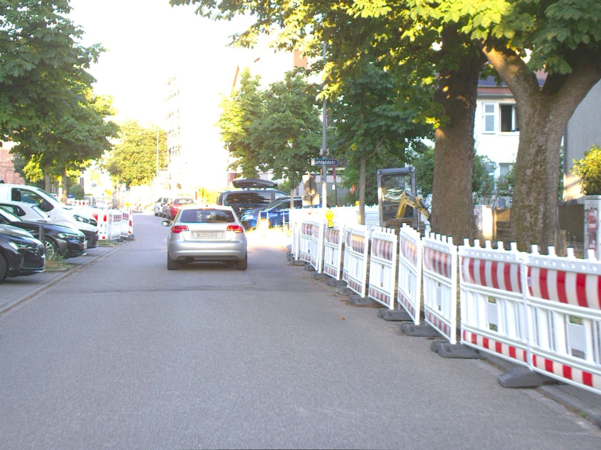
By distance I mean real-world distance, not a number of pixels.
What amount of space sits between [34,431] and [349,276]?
15.0 m

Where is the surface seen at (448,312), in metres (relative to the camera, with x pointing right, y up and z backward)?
(1.62, -0.96, -14.16)

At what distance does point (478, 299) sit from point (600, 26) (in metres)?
6.15

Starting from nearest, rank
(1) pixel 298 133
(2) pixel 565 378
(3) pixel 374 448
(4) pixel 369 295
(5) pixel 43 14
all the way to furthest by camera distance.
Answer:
1. (3) pixel 374 448
2. (2) pixel 565 378
3. (4) pixel 369 295
4. (5) pixel 43 14
5. (1) pixel 298 133

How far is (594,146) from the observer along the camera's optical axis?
39477 millimetres

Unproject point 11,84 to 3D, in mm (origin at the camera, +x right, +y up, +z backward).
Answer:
(-6601, 3196, -29245)

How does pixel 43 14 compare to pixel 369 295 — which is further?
pixel 43 14

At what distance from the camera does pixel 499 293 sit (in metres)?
12.0

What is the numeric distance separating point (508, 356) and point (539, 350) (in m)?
1.25

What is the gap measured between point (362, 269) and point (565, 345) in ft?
36.2

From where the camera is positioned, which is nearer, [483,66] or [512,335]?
[512,335]

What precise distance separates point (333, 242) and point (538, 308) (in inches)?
581

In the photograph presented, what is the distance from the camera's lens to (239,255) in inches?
1064

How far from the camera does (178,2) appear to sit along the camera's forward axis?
68.9 ft

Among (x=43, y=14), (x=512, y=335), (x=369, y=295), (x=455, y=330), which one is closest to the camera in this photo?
(x=512, y=335)

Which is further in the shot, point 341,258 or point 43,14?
point 43,14

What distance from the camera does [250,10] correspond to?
77.4 ft

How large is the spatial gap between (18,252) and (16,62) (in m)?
5.96

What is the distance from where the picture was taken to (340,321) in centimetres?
1602

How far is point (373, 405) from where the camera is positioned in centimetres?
954

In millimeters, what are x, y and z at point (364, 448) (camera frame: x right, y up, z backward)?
(395, -1364, -7906)

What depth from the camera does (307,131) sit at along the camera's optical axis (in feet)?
187

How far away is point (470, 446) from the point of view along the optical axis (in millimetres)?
8046
